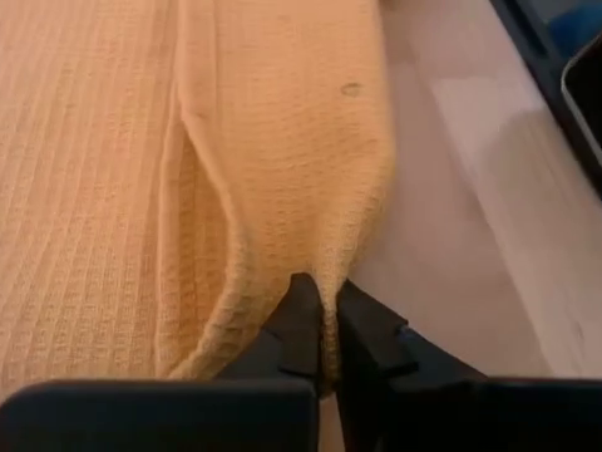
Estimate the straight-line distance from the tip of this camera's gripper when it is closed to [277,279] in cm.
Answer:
1.2

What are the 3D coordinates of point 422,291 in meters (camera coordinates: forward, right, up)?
(0.122, 0.036, -0.020)

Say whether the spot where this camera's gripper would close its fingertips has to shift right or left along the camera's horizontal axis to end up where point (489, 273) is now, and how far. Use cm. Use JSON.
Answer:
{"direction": "right", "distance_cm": 5.4}

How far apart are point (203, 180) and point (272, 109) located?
33mm

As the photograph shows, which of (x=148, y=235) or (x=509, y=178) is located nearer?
(x=148, y=235)

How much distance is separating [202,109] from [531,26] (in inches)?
5.91

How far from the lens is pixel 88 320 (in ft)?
0.344

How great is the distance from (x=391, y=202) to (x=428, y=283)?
2.8 cm

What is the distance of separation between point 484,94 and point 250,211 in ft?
0.350

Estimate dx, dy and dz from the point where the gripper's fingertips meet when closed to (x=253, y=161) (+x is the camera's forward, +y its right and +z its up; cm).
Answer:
(1.6, -1.9, 4.0)

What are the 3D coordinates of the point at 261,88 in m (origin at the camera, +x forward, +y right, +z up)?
(0.138, -0.014, 0.047)

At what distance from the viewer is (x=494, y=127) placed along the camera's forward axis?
0.504 ft

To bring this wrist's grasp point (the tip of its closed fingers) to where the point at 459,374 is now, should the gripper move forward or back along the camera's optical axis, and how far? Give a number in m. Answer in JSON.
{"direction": "back", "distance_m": 0.051}

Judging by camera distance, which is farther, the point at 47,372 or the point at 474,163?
the point at 474,163

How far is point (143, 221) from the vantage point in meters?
0.118

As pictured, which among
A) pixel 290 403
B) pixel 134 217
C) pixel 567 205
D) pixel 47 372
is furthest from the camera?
pixel 567 205

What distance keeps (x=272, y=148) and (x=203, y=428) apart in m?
0.101

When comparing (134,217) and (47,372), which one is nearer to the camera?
(47,372)

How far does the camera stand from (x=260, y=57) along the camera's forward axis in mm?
143

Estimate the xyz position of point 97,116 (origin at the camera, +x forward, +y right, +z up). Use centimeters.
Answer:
(13.2, -6.8, 3.7)

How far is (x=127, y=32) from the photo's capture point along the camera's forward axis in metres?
0.148

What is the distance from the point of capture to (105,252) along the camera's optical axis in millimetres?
113

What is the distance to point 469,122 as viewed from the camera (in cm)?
15.3

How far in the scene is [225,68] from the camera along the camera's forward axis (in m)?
0.140

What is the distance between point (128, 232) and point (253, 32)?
86mm

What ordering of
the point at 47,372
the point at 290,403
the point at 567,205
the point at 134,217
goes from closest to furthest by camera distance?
the point at 290,403 → the point at 47,372 → the point at 134,217 → the point at 567,205

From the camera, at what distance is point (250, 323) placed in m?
0.104
